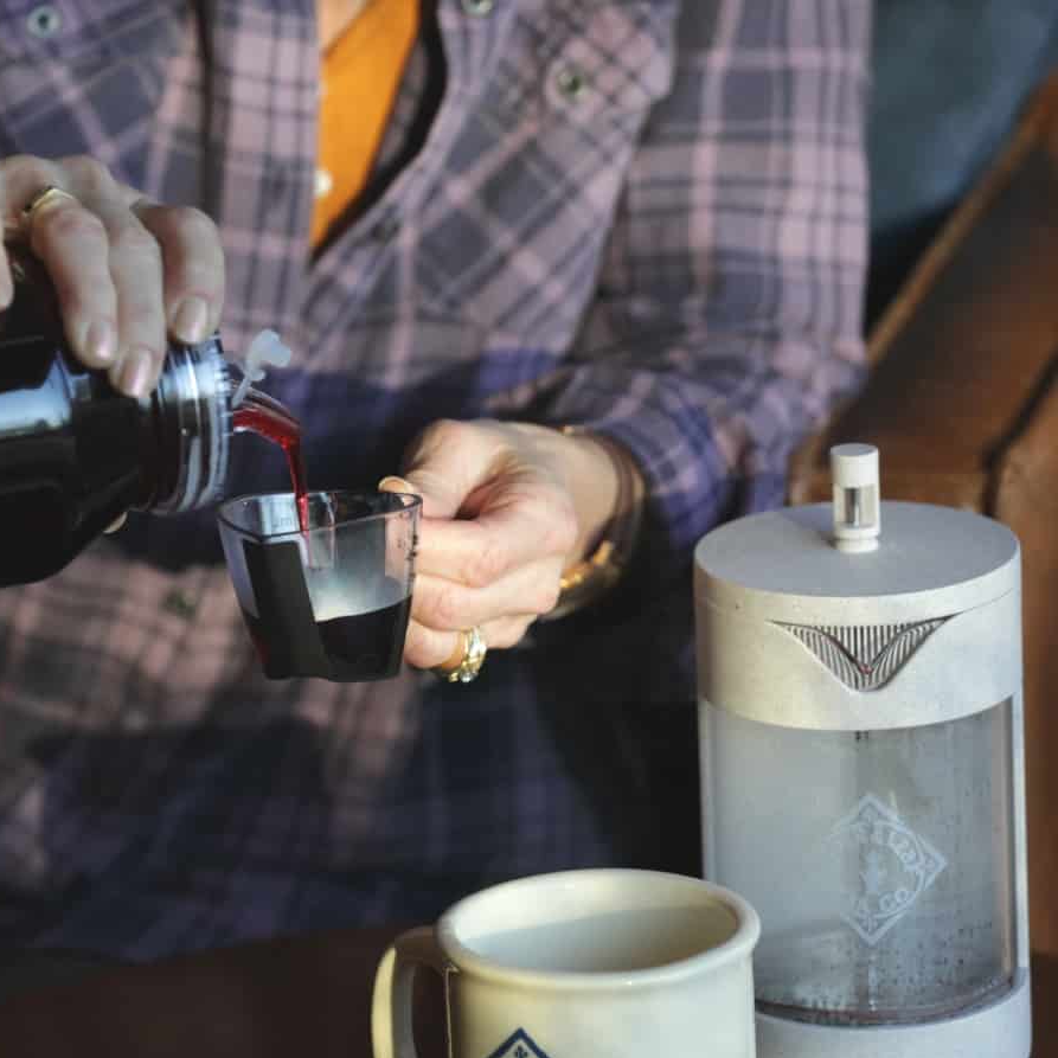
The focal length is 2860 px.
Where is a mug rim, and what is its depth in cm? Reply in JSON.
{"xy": [604, 976], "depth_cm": 75.5}
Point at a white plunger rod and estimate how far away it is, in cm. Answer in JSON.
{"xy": [855, 497], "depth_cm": 87.5}
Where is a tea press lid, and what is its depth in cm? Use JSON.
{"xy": [859, 608], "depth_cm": 83.4}
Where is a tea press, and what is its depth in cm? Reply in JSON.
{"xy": [871, 790], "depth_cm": 87.3}
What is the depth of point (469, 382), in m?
1.263
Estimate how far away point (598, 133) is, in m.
1.276
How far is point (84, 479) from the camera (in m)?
0.841
